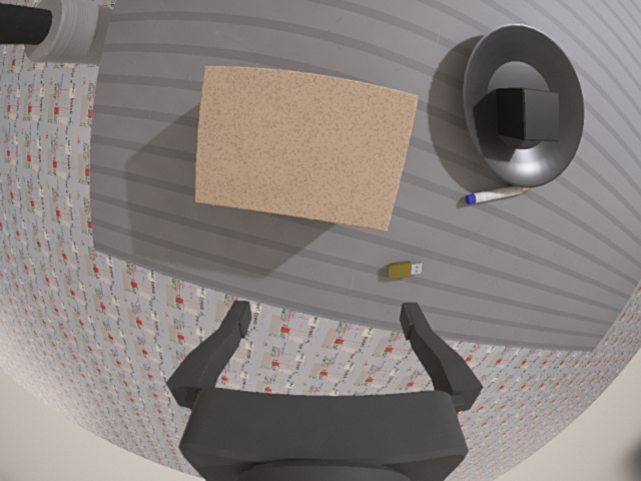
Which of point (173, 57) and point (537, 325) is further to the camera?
point (537, 325)

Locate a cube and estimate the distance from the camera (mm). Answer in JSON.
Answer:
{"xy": [528, 113], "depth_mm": 174}

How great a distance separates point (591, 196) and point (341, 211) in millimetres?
345

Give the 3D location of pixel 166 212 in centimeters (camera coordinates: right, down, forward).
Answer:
(-16.1, -2.9, 26.8)

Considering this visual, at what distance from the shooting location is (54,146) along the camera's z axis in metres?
0.971

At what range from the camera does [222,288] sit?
0.306 m

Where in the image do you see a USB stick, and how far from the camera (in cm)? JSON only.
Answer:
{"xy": [403, 270], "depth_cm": 28.3}

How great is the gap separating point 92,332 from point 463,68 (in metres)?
2.345

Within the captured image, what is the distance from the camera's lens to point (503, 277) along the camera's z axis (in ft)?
0.974

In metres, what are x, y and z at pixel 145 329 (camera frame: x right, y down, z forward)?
(-1.061, 0.538, 1.452)

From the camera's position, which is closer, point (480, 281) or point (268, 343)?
point (480, 281)

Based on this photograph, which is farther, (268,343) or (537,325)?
(268,343)

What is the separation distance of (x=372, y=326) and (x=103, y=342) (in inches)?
83.87

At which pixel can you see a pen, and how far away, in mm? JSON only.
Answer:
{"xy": [495, 193], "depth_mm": 245}

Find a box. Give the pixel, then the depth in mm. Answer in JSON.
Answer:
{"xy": [301, 144], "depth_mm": 167}

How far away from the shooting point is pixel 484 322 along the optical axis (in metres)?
0.327

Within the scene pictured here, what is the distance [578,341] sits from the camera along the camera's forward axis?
1.191 ft

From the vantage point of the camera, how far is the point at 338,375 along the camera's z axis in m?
1.557

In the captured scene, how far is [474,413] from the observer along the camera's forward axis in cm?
185.1

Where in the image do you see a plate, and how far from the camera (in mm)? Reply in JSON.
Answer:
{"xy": [526, 68], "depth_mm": 192}

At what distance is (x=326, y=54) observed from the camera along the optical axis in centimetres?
20.5

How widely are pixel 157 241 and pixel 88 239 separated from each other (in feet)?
4.661
